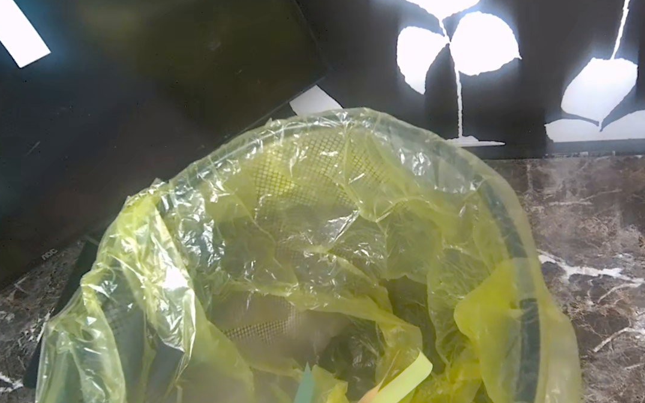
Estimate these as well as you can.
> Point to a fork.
I can't tell, because I don't see any fork.
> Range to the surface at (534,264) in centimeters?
16.3cm
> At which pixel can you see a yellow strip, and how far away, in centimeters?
(399,384), 36.5cm
